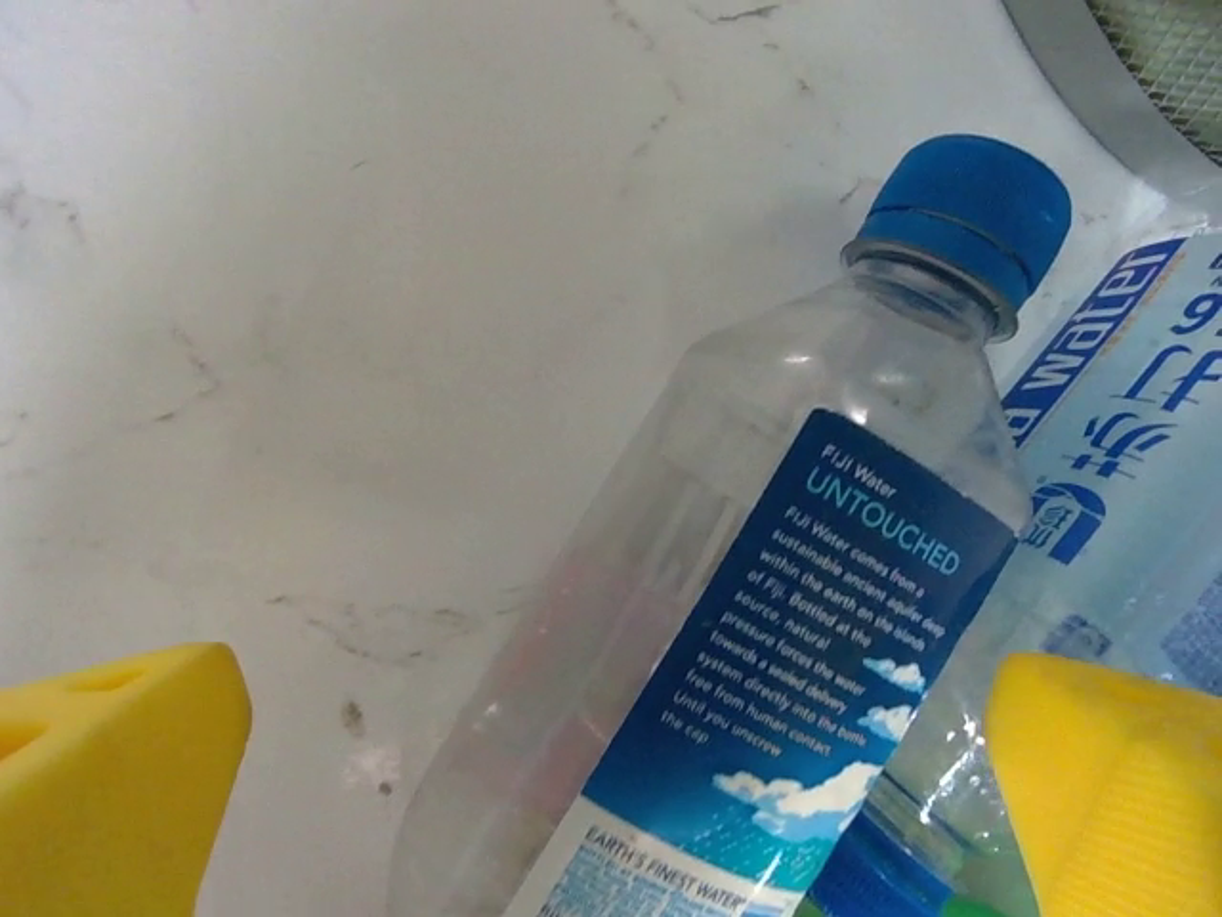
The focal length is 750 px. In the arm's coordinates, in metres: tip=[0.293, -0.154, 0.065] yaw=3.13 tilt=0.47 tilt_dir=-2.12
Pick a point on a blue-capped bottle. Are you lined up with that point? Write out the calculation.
Blue-capped bottle: pixel (669, 749)
Spot straight below the gripper: (595, 653)
Error right in the image ≈ 0.008 m
Error up in the image ≈ -0.011 m
Image right, in the arm's axes = (cos(yaw), sin(yaw)) = (cos(3.13), sin(3.13)) = (-1.000, 0.012)
Image up, in the arm's axes = (-sin(yaw), cos(yaw)) = (-0.012, -1.000)
Move = error right × image right + error up × image up = 0.008 × (-1.000, 0.012) + (-0.011) × (-0.012, -1.000) = (-0.008, 0.011) m
Target = tip + move = (0.293, -0.154) + (-0.008, 0.011) = (0.285, -0.143) m
Length of the move = √((-0.008)² + 0.011²) = 0.014 m
Lined up (within 0.02 m)? 0.014 < 0.02, so yes
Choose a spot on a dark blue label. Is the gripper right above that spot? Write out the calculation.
Dark blue label: pixel (766, 725)
Spot straight below the gripper: (595, 653)
Error right in the image ≈ 0.021 m
Error up in the image ≈ -0.008 m
Image right, in the arm's axes = (cos(yaw), sin(yaw)) = (cos(3.13), sin(3.13)) = (-1.000, 0.012)
Image up, in the arm's axes = (-sin(yaw), cos(yaw)) = (-0.012, -1.000)
Move = error right × image right + error up × image up = 0.021 × (-1.000, 0.012) + (-0.008) × (-0.012, -1.000) = (-0.021, 0.008) m
Target = tip + move = (0.293, -0.154) + (-0.021, 0.008) = (0.272, -0.146) m
Length of the move = √((-0.021)² + 0.008²) = 0.022 m
Lined up (within 0.02 m)? 0.022 ≥ 0.02, so no
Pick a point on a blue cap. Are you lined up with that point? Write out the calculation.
Blue cap: pixel (969, 201)
Spot straight below the gripper: (595, 653)
Error right in the image ≈ 0.060 m
Error up in the image ≈ 0.067 m
Image right, in the arm's axes = (cos(yaw), sin(yaw)) = (cos(3.13), sin(3.13)) = (-1.000, 0.012)
Image up, in the arm's axes = (-sin(yaw), cos(yaw)) = (-0.012, -1.000)
Move = error right × image right + error up × image up = 0.060 × (-1.000, 0.012) + 0.067 × (-0.012, -1.000) = (-0.061, -0.066) m
Target = tip + move = (0.293, -0.154) + (-0.061, -0.066) = (0.232, -0.220) m
Length of the move = √((-0.061)² + (-0.066)²) = 0.090 m
Lined up (within 0.02 m)? 0.090 ≥ 0.02, so no
